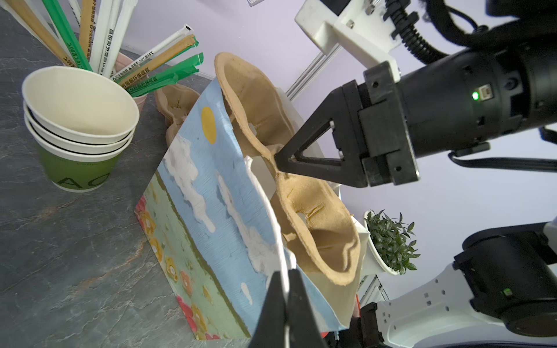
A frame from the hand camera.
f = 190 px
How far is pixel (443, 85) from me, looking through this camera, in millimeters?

116 millimeters

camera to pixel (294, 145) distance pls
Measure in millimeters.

168 millimeters

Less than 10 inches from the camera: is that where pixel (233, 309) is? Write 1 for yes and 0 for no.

1

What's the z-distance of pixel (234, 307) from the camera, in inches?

7.8 inches

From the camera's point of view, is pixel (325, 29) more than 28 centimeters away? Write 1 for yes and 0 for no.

0

